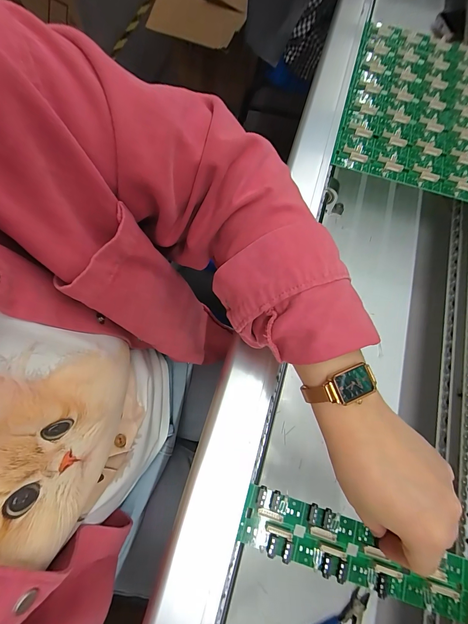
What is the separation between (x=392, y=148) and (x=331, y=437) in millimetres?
365

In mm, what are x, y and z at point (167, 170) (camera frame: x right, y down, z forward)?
(-40, -84, 174)

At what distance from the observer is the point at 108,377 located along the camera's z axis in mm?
213

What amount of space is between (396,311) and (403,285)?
0.160 feet

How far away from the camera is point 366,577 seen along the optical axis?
22.1 centimetres

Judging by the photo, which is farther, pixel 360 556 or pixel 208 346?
pixel 208 346

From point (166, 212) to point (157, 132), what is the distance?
4.4cm

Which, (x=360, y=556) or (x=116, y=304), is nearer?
(x=116, y=304)

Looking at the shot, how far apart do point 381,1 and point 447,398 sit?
3.115 ft

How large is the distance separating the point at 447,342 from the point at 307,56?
84.5cm

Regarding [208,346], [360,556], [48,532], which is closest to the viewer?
[48,532]

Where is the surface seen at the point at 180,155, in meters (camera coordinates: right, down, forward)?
(-0.033, -0.095, 0.177)

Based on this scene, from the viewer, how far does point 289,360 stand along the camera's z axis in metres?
0.20

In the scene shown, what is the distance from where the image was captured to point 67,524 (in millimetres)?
196

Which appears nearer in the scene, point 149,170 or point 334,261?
point 149,170

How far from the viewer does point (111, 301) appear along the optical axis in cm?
19.5

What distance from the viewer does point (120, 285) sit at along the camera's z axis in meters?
0.20

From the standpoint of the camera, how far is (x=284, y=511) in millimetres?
232

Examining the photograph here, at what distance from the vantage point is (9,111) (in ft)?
0.40

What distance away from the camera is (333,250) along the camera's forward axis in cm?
20.4

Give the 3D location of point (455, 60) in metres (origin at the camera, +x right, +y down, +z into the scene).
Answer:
(0.326, -0.369, 0.431)

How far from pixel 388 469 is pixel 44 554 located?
22.2cm

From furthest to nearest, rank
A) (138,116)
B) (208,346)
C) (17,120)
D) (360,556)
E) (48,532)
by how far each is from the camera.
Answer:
(208,346) → (360,556) → (48,532) → (138,116) → (17,120)
